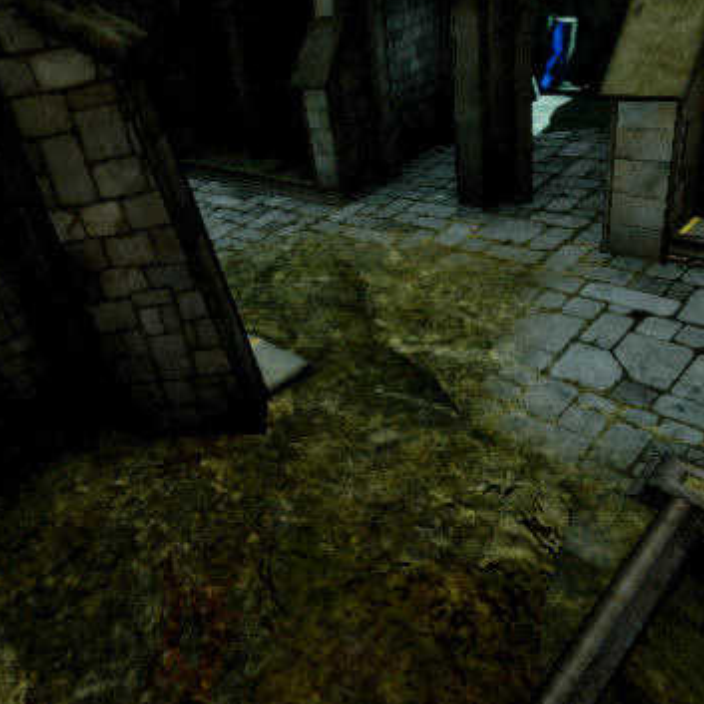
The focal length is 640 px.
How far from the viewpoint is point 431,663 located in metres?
5.09

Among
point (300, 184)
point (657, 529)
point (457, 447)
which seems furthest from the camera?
point (300, 184)

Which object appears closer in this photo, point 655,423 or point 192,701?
point 192,701

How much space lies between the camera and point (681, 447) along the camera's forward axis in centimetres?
697

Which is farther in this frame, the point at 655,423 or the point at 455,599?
the point at 655,423

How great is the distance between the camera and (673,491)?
20.8ft

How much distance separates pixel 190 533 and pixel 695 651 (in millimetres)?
4251

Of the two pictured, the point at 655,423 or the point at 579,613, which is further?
the point at 655,423

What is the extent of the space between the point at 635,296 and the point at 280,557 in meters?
6.08

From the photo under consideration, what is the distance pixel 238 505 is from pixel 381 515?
4.50 ft

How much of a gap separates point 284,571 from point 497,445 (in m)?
2.70

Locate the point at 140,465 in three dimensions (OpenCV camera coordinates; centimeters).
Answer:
(-233, 123, 683)

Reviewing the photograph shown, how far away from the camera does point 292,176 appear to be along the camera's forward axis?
1403 centimetres

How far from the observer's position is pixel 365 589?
5.51 meters

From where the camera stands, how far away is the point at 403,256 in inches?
429

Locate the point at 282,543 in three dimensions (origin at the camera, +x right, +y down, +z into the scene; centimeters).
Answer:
(-67, 169, 591)

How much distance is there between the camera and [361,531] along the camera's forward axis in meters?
6.02

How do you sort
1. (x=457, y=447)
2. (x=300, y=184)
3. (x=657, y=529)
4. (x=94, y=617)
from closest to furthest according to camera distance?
(x=94, y=617) → (x=657, y=529) → (x=457, y=447) → (x=300, y=184)

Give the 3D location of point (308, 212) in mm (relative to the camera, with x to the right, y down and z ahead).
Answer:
(-953, -2905, 12974)

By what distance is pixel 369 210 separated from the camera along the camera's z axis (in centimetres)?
1264

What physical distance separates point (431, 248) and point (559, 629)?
669 cm

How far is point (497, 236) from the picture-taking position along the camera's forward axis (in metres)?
11.1

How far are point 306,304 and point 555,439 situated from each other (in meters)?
4.12
